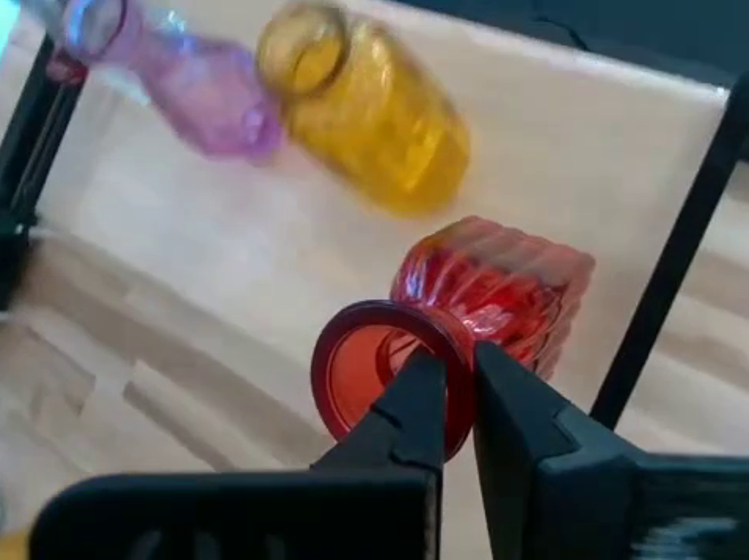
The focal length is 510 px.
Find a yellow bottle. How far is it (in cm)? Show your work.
Pixel: (371, 115)
Endpoints: (318, 156), (410, 55)
Size in the image = √((410 - 318)² + (156 - 55)²) = 137 px
Real size ≈ 5.4 cm
Depth = focal length × real size / size in the image = 510 × 5.4 / 137 = 20.1 cm
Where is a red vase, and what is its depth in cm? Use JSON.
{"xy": [489, 283], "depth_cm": 13.3}
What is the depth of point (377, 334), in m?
0.111
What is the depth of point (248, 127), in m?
0.268
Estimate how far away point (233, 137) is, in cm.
26.5
